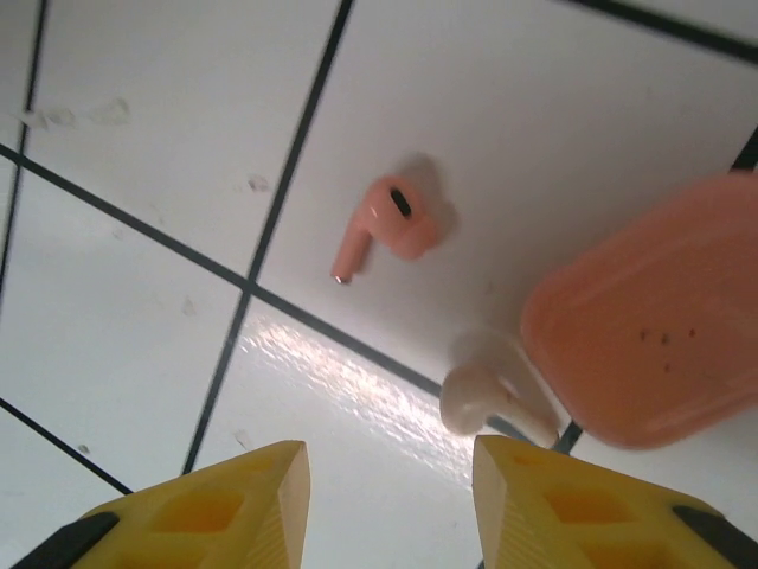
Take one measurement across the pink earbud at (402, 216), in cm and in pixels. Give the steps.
Real size: about 2.6 cm
Opposite edges: (344, 236), (437, 205)
Size in pixels = sqrt((437 - 344)^2 + (236 - 205)^2) = 98 px
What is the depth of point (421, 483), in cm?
13.7
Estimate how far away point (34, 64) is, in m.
0.153
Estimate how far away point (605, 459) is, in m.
0.119
